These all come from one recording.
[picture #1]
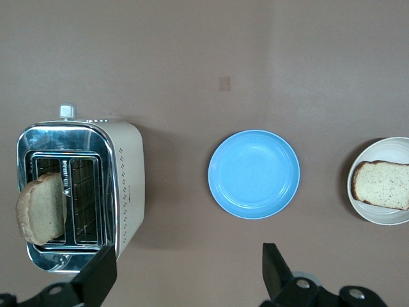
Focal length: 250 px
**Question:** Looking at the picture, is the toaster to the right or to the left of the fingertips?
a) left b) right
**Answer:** a

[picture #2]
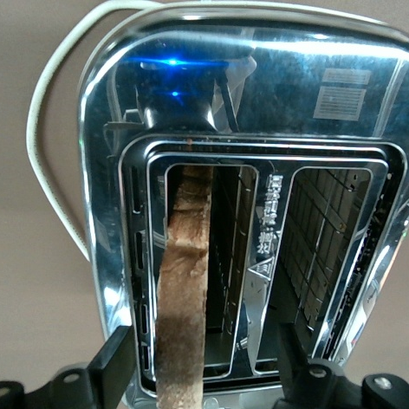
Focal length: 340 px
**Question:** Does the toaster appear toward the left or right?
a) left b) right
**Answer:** b

